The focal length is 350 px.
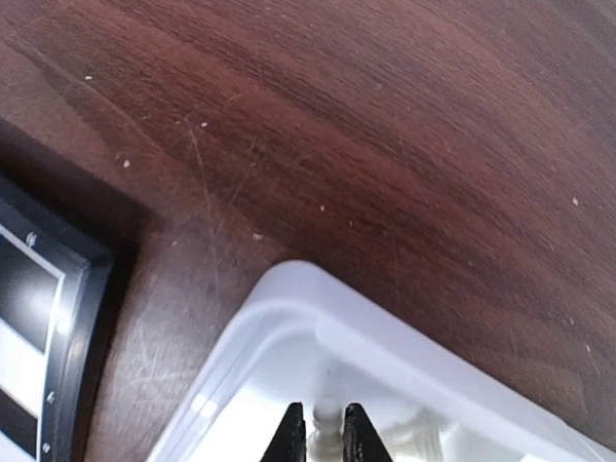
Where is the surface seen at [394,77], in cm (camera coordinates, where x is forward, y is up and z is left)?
(9.4, 4.5, -2.5)

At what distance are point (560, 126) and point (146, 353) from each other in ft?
0.53

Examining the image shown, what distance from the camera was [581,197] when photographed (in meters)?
0.10

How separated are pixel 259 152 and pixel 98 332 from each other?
0.07 m

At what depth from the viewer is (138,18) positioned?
0.09m

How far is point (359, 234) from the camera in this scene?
9.9 centimetres

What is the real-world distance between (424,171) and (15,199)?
0.13 metres

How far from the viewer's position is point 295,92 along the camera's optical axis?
0.10m

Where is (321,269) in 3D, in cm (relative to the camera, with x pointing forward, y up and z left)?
(9.9, -1.1, -0.4)

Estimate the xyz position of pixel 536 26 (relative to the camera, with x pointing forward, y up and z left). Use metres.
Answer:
(0.090, 0.073, -0.081)

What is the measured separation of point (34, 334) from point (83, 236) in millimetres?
42

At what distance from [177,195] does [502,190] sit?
3.91 inches

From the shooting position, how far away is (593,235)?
0.321 feet

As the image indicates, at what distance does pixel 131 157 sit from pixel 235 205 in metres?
0.04

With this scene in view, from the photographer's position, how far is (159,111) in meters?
0.10

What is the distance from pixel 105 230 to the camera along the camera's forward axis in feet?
0.33

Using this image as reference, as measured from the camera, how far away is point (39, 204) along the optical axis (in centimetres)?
8.4

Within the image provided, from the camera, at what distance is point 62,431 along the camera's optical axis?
0.302 ft
